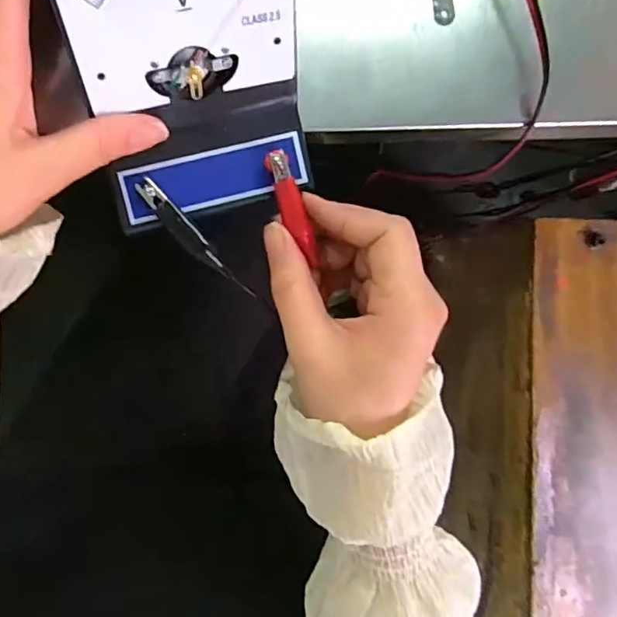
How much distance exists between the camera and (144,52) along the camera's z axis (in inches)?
7.98

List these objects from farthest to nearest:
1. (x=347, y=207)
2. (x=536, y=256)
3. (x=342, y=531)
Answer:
(x=536, y=256) → (x=342, y=531) → (x=347, y=207)

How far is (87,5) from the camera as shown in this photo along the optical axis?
18.1 cm

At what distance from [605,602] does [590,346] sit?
0.205 metres

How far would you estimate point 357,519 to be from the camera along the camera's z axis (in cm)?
27.5

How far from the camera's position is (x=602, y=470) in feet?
1.565

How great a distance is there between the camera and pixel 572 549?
0.475 meters

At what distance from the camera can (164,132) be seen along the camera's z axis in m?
0.227

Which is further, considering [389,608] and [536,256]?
[536,256]

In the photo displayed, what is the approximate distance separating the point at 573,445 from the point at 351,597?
0.797 feet

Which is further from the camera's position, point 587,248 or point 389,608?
point 587,248

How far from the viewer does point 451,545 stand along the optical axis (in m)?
0.341

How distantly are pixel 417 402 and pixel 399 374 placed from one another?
2.8cm

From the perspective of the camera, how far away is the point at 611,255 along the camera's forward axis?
459 millimetres

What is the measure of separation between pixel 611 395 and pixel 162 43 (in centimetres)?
44.1

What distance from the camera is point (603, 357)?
0.472 meters

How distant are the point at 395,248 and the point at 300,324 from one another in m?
0.055

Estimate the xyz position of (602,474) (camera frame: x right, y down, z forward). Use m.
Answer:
(0.232, 0.128, 0.477)

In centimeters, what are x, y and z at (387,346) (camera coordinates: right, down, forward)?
(3.3, 1.5, 24.1)

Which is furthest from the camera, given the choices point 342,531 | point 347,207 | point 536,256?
point 536,256

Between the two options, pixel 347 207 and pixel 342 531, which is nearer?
pixel 347 207

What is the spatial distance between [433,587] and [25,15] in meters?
0.336

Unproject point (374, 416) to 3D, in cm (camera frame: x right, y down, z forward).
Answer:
(2.8, 4.7, 25.4)
